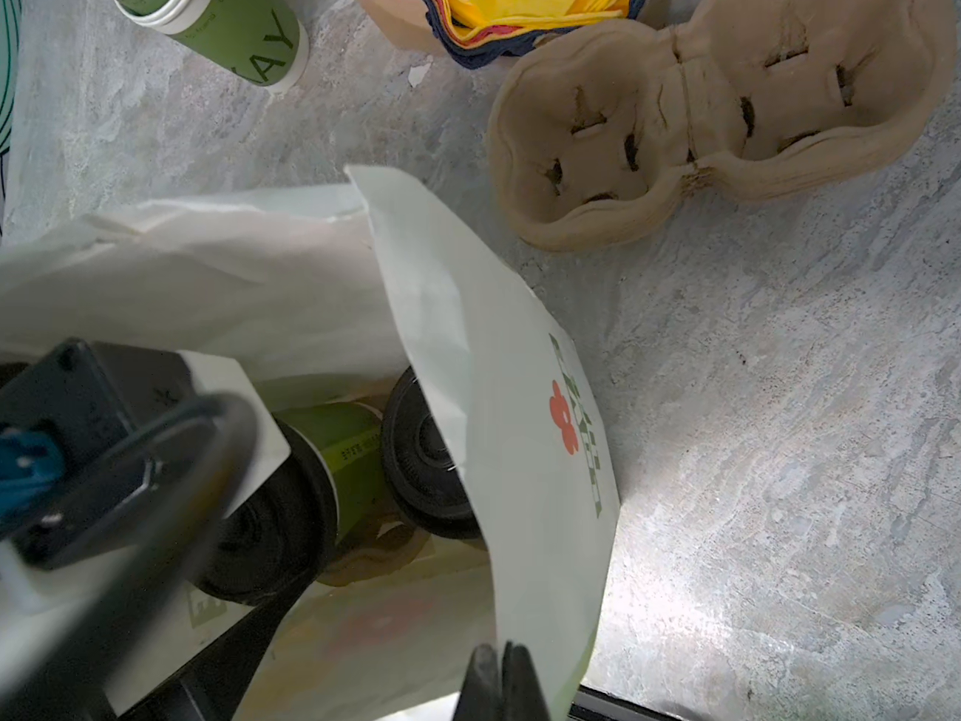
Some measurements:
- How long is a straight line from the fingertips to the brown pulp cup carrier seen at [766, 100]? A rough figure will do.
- 31 centimeters
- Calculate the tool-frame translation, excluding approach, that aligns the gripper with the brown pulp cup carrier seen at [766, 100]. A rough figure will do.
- right: 15 centimeters / up: 10 centimeters
